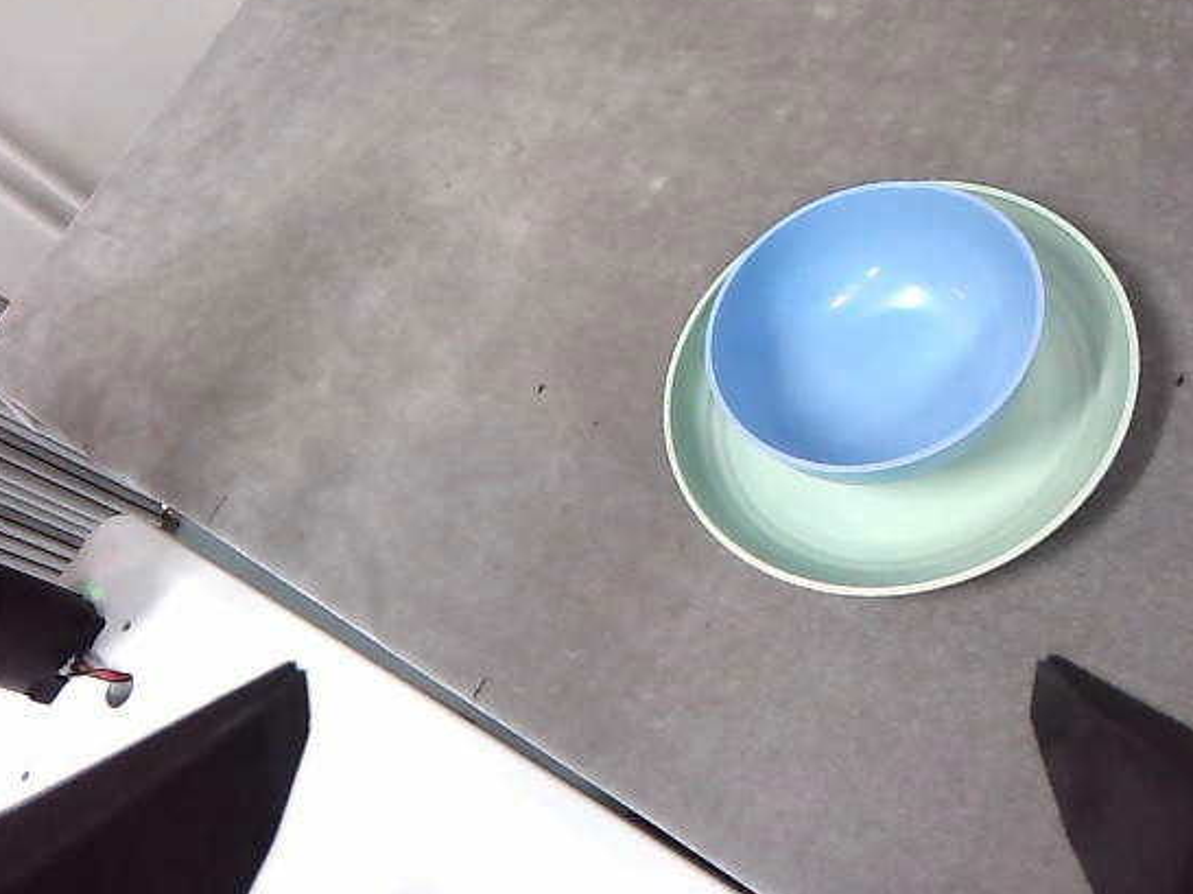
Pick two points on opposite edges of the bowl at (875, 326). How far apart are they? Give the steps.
Real size ≈ 13.3 cm
Edge pixels: (760, 442), (994, 208)
Size in the image = √((994 - 760)² + (442 - 208)²) = 331 px
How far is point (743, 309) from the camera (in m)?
0.439
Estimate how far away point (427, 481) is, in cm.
52.2
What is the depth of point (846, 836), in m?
0.373
